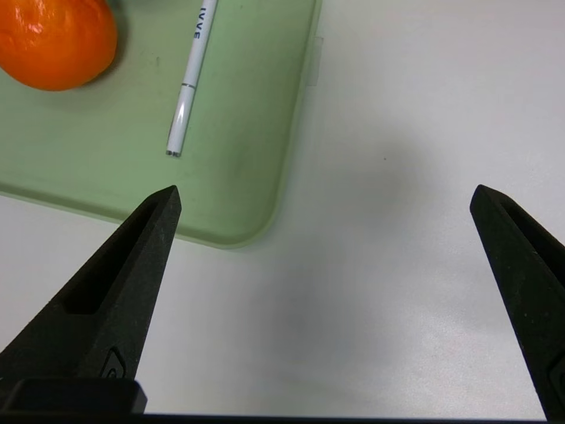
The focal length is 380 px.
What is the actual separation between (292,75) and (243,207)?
90mm

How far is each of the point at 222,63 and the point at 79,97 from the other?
4.41 inches

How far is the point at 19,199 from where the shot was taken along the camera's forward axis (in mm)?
287

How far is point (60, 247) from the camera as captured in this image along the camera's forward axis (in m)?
0.283

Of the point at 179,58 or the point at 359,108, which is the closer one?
the point at 359,108

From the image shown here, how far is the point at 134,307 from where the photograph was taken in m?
0.087

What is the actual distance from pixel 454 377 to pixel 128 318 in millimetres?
200

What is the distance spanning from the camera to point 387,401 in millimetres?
224

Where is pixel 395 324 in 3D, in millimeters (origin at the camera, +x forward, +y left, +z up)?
(224, -67, -67)

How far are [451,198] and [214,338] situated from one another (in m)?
0.173

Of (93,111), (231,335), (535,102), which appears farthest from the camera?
(93,111)

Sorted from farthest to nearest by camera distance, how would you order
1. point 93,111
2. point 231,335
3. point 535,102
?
1. point 93,111
2. point 231,335
3. point 535,102

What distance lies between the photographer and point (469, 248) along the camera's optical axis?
21.6cm

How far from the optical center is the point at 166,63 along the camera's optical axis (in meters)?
0.264

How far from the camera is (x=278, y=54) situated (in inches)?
9.63

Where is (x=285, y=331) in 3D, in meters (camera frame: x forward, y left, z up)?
(0.240, -0.002, -0.075)

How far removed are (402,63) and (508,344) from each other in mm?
174

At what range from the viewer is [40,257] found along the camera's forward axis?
0.287m

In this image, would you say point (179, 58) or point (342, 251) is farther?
point (179, 58)

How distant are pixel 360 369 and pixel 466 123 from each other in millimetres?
158

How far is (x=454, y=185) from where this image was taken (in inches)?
8.62

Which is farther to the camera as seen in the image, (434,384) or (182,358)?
(182,358)

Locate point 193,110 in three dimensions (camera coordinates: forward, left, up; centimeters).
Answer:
(25.8, 5.9, 6.8)
